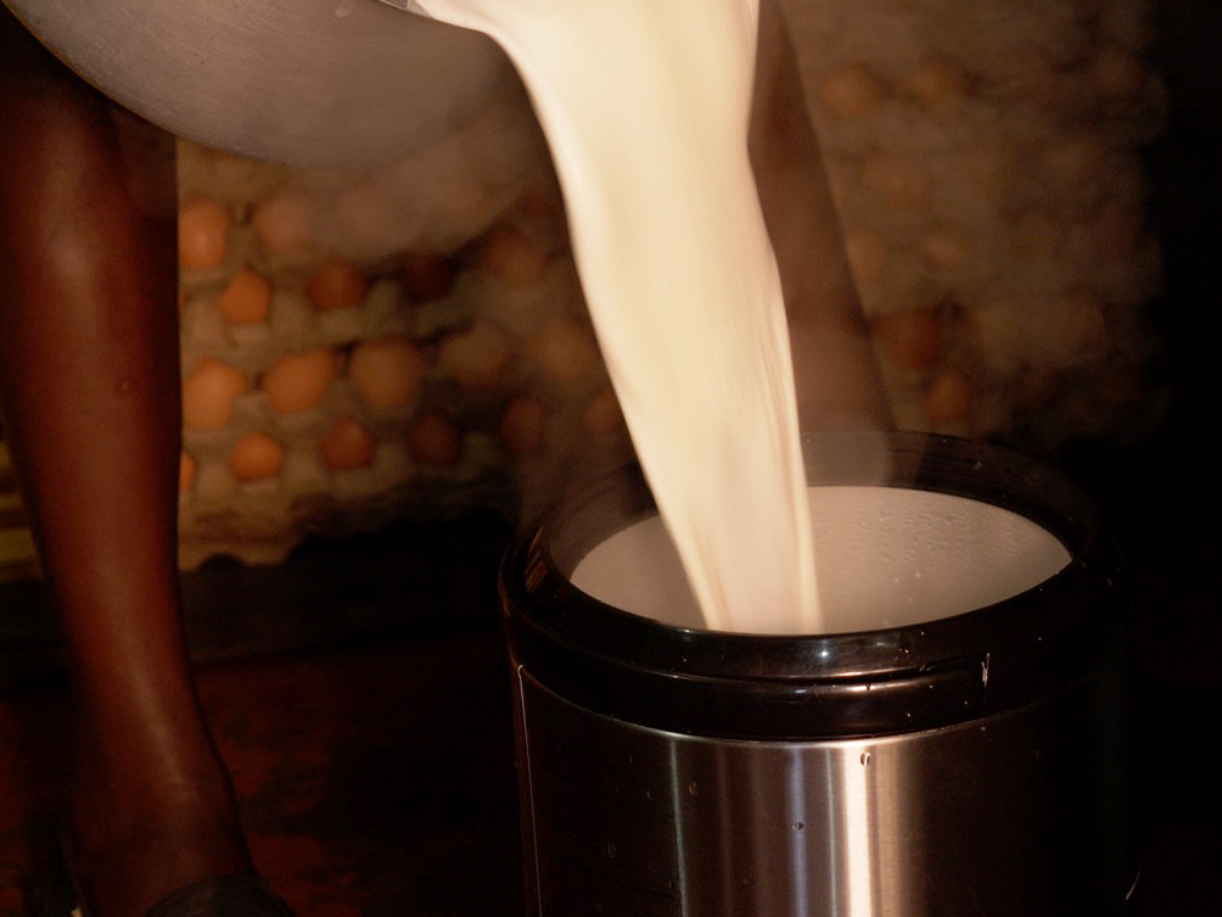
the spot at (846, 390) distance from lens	5.6 feet.
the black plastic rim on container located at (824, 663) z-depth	4.0 feet.
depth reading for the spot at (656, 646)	4.1 feet.
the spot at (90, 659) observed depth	4.9 feet.
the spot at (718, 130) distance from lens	4.5 feet.
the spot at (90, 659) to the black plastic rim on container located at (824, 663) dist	1.5 feet.
